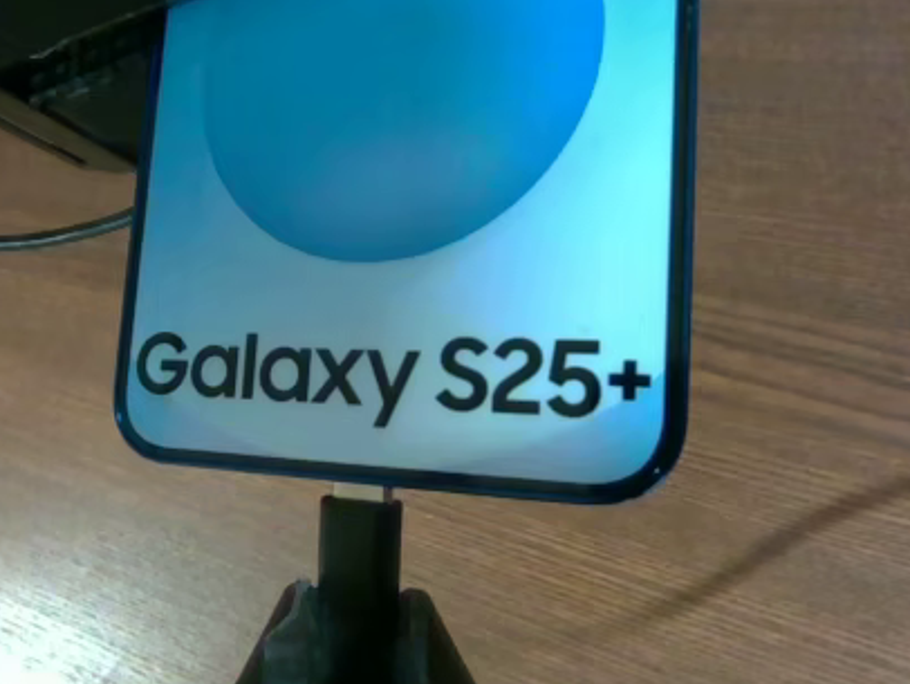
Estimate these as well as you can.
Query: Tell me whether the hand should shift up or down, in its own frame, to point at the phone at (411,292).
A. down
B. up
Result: B
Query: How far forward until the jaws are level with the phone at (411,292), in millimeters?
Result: 14 millimeters.
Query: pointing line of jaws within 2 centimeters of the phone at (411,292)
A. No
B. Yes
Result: A
